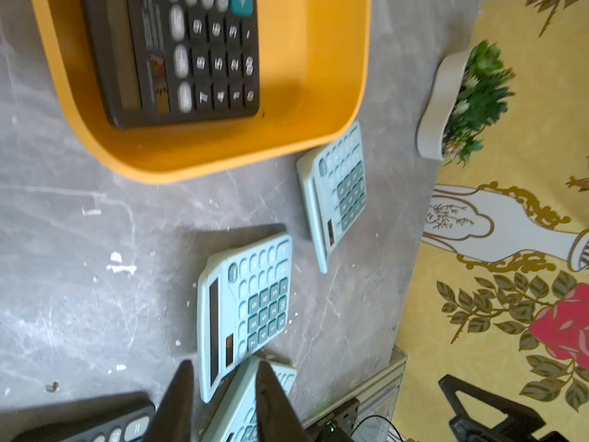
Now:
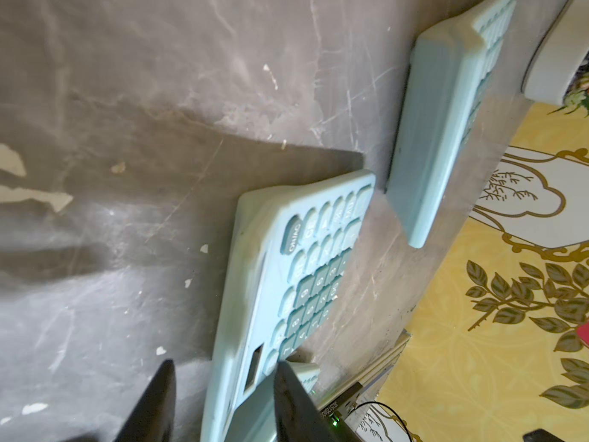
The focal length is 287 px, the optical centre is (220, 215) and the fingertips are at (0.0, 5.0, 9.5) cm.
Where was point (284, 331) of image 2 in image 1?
[246, 328]
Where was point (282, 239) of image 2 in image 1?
[227, 275]
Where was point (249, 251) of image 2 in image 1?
[204, 282]
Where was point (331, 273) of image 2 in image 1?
[275, 294]
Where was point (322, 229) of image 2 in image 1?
[255, 268]
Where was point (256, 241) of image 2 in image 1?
[206, 278]
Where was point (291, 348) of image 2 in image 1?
[257, 343]
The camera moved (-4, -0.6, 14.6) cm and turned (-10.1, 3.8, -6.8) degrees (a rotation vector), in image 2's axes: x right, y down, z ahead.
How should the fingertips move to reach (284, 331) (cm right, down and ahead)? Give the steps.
In image 1: (246, 328)
Lens distortion: small
Without the rotation = (246, 328) rotated by (10.1, -3.8, 6.8) degrees = (216, 274)
Disparity in x = 216 - 284 = -68 px
Pixels from centre = 216 - 220 = -4 px
Depth = (focal length · move right - pixels from centre · move ahead) / disparity = (287 · (-4) - (-4) · 14.6) / (-68) = (-1148 - (-58.4)) / (-68) = -1089.6 / (-68) = 16.0 cm
Right of the camera ≈ 3.6 cm
Down from the camera ≈ 6.1 cm
Offset = (right, down, depth) - fingertips = (3.6, 6.1, 16.0) - (0.0, 5.0, 9.5) = (3.6, 1.1, 6.5) cm
Between the fingers? no
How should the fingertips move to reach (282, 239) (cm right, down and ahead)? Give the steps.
In image 1: (227, 275)
Lens distortion: small
Without the rotation = (227, 275) rotated by (10.1, -3.8, 6.8) degrees = (204, 223)
Disparity in x = 204 - 282 = -78 px
Pixels from centre = 204 - 220 = -16 px
Depth = (focal length · move right - pixels from centre · move ahead) / disparity = (287 · (-4) - (-16) · 14.6) / (-78) = (-1148 - (-233.6)) / (-78) = -914.4 / (-78) = 11.7 cm
Right of the camera = (x - centre x) · depth / focal length = (282 - 220) · 11.7 / 287 = 2.5 cm
Down from the camera = (y - centre y) · depth / focal length = (239 - 215) · 11.7 / 287 = 1.0 cm
Offset = (right, down, depth) - fingertips = (2.5, 1.0, 11.7) - (0.0, 5.0, 9.5) = (2.5, -4.0, 2.2) cm
Between the fingers? no
